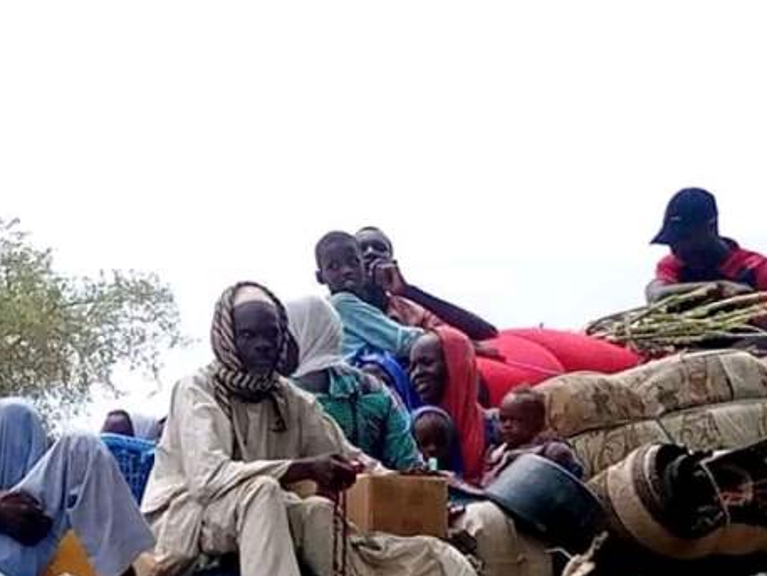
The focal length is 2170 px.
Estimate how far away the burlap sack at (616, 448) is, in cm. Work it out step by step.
Edge pixels: (578, 459), (659, 422)
Real span ~ 32.8 cm
Span in the image = sqrt((659 - 578)**2 + (459 - 422)**2) = 89 px
Distance = focal length * real span / span in the image = 2170 * 32.8 / 89 = 799.7 cm
